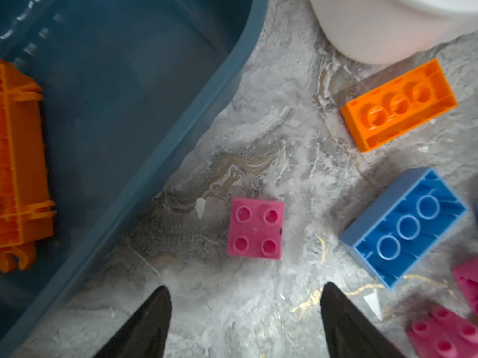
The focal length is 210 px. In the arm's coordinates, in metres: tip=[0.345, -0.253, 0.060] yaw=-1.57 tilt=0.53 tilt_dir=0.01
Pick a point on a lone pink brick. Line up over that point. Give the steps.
Lone pink brick: at (256, 228)
Where the gripper would land: (243, 261)
Error right in the picture ≈ 0.008 m
Error up in the picture ≈ 0.023 m
Picture right, in the arm's axes = (cos(yaw), sin(yaw)) = (cos(-1.57), sin(-1.57)) = (0.001, -1.000)
Picture up, in the arm's axes = (-sin(yaw), cos(yaw)) = (1.000, 0.001)
Move = error right · picture right + error up · picture up = 0.008 · (0.001, -1.000) + 0.023 · (1.000, 0.001) = (0.023, -0.008) m
Target = tip + move = (0.345, -0.253) + (0.023, -0.008) = (0.368, -0.261) m
Distance to move = √(0.023² + (-0.008)²) = 0.024 m
Lined up before the move (within 0.02 m)? 0.024 ≥ 0.02, so no
